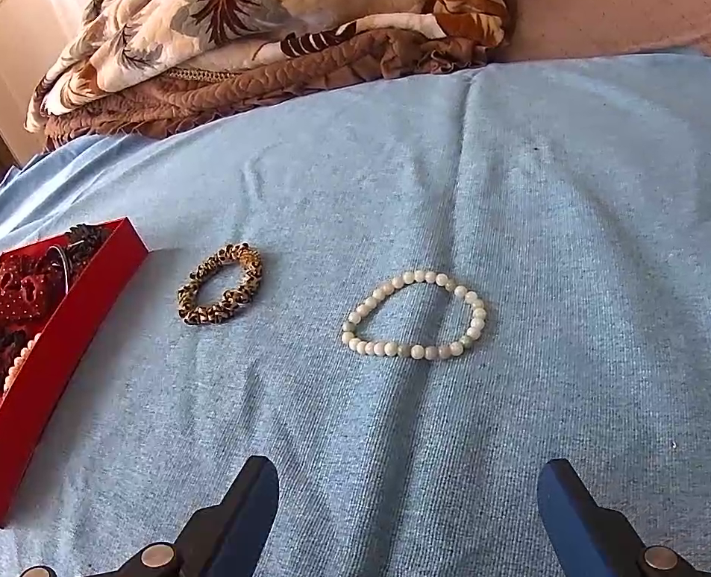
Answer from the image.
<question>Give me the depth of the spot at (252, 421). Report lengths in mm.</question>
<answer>About 194 mm</answer>
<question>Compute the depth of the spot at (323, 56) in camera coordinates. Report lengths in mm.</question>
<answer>About 460 mm</answer>
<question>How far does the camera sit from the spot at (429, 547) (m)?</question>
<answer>About 0.132 m</answer>
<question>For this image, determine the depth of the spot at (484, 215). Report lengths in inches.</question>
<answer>About 9.7 in</answer>
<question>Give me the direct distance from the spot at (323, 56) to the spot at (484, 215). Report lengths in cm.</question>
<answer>About 32.4 cm</answer>
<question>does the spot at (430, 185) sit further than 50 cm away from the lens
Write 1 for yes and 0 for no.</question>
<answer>0</answer>
